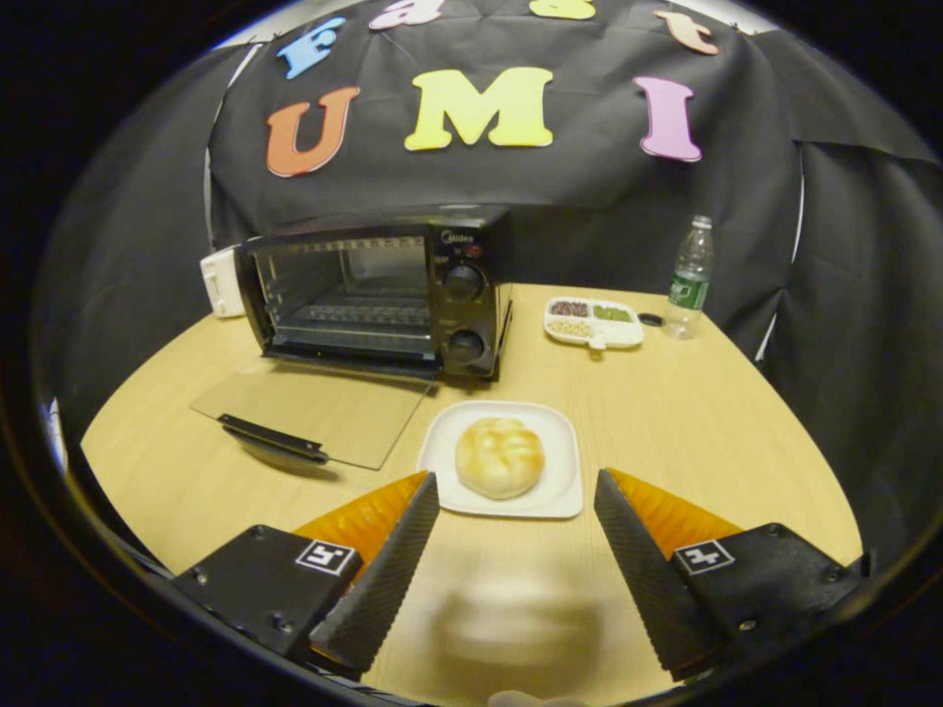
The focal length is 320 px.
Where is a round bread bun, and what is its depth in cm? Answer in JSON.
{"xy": [498, 457], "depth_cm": 24.6}
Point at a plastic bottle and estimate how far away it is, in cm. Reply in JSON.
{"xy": [689, 278], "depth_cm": 44.2}
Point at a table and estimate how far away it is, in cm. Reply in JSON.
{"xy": [723, 435], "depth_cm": 30.6}
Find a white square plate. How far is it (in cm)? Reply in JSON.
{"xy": [557, 495], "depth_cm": 25.4}
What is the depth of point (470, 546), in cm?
20.9
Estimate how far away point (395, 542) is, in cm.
8.5
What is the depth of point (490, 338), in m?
0.349
